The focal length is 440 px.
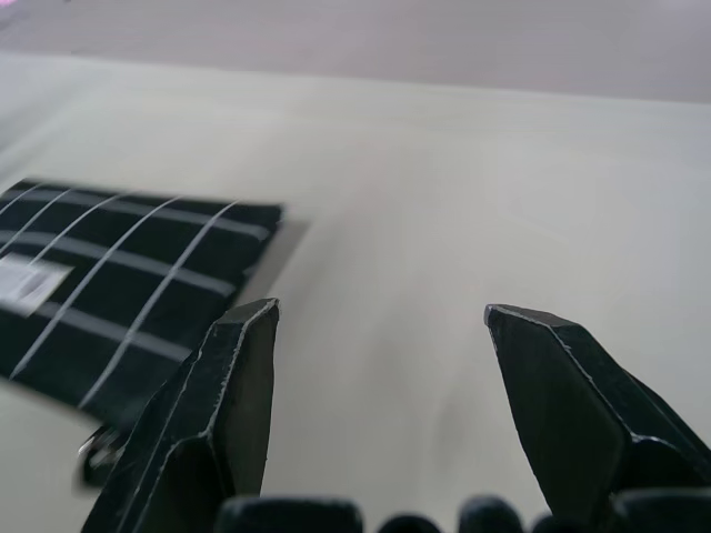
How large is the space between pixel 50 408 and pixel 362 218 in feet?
0.549

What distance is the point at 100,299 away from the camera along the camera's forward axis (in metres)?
0.207

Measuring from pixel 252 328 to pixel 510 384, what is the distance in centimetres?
5.3

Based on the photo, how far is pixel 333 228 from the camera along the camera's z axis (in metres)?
0.231

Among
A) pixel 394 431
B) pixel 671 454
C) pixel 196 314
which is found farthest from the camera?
pixel 196 314

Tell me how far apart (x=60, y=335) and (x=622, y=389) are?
21.9 cm

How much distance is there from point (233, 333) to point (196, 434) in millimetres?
20

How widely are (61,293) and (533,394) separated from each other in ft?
0.723

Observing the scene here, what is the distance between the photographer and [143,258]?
21.8cm

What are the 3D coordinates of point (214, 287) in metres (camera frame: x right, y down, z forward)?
(-0.062, 0.010, 0.202)

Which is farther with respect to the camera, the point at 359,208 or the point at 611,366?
the point at 359,208

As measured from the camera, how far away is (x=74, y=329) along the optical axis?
19.9cm

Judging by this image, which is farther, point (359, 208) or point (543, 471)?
point (359, 208)

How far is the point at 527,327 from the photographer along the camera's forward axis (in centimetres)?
8.3

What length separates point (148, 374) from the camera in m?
0.178

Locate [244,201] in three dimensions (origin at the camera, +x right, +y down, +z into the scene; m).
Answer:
(-0.061, -0.038, 0.256)

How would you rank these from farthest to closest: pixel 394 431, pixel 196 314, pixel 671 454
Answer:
pixel 196 314, pixel 394 431, pixel 671 454

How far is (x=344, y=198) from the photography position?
0.245m

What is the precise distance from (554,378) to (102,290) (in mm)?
206

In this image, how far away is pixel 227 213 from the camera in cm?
23.1

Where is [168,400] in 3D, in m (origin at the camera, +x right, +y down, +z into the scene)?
(-0.025, 0.019, 0.061)

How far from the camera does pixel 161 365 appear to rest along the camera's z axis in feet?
0.589
